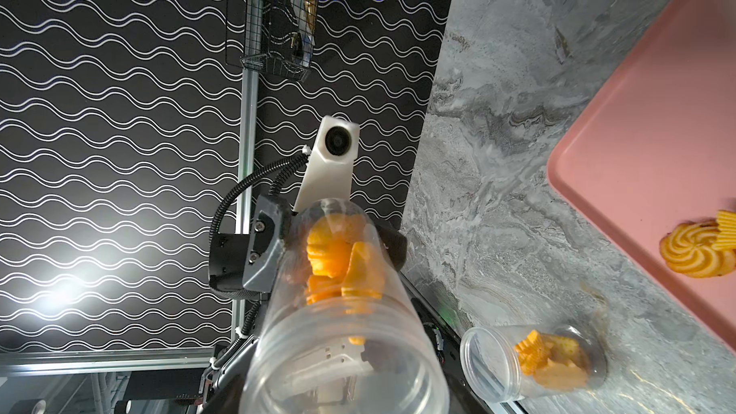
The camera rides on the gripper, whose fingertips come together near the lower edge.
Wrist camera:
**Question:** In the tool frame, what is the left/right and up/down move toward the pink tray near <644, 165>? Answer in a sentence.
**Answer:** You point straight at the pink tray after moving 27.7 cm to the right and 3.1 cm up.

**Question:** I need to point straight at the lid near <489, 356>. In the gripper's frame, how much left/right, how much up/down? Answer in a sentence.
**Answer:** To line the gripper up with the lid near <489, 356> in its own frame, it should move 13.9 cm to the right and 12.6 cm down.

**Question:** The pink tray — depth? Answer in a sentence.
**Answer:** The pink tray lies at roughly 25.0 cm from the camera.

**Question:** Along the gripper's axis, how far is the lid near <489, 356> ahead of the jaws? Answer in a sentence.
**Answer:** To be level with the lid near <489, 356>, the gripper must still advance 12.5 cm.

